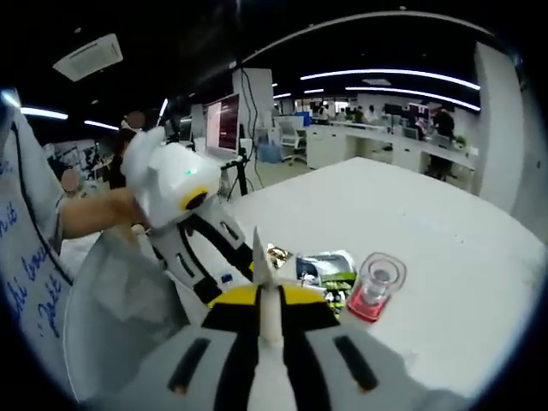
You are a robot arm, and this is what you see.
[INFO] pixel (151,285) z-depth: 27.0cm
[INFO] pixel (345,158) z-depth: 257.8cm
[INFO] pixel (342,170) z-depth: 83.0cm
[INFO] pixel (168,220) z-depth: 12.9cm
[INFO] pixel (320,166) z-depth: 298.9cm
